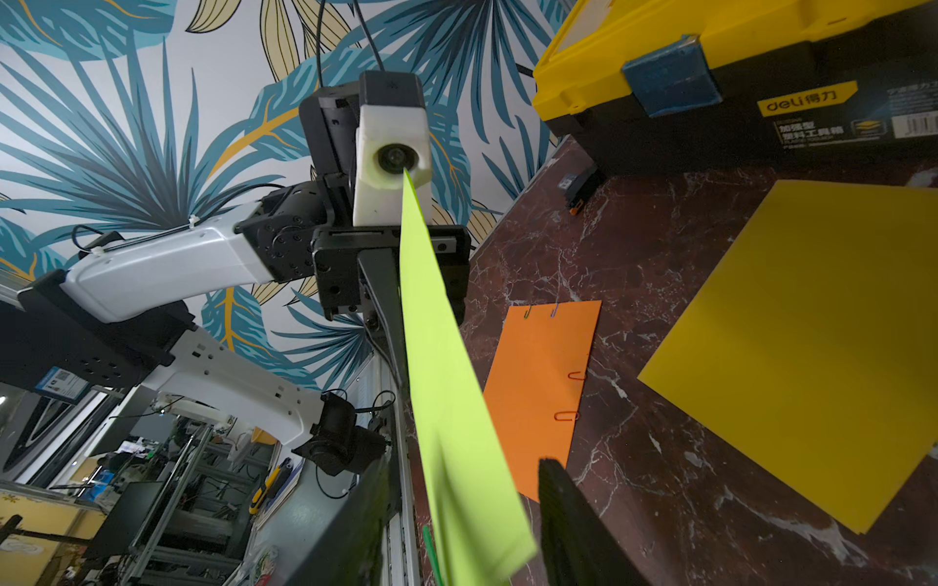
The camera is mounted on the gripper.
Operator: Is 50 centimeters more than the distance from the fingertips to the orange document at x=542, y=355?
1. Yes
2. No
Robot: 1
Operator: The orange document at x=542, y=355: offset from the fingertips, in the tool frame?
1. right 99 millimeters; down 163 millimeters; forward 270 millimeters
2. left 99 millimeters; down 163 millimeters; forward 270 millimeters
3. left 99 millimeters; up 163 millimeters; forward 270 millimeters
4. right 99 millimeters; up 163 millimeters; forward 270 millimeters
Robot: 1
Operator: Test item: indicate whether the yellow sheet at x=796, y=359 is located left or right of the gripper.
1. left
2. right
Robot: 2
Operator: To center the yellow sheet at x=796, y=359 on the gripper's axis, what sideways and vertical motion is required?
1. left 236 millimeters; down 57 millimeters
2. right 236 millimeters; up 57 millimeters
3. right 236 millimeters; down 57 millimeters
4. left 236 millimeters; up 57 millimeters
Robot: 3
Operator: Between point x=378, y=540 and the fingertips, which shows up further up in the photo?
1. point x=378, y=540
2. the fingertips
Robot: 2
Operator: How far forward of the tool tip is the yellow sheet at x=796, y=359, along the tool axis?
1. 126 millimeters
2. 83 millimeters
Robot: 1
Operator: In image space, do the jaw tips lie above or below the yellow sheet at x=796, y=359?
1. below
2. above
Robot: 1
